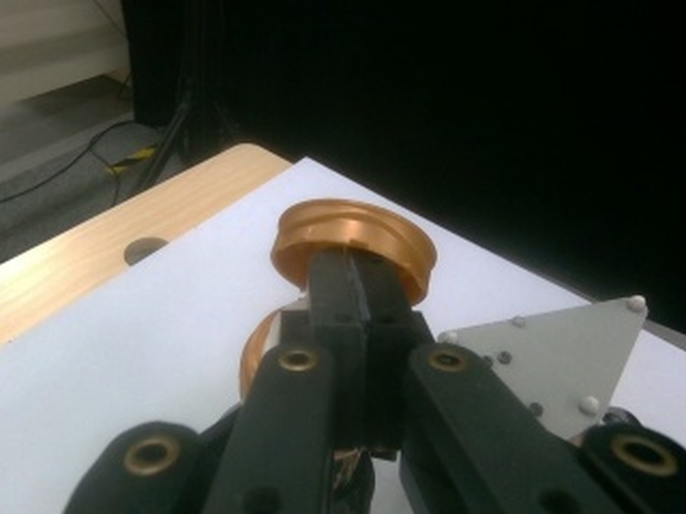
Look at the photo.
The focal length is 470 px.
- Looking at this photo, what's the depth of the orange cap seen at (356,240)?
- Around 15.0cm
- What's the distance from my viewpoint to the spot at (399,170)?
- Around 105.8cm
- How far is the spot at (185,204) from where the picture was taken?
- Around 53.0cm
- depth from camera for the spot at (82,140)
- Around 162.8cm
- Is the spot at (633,412) less than 70cm away from where the picture was taken?
- Yes
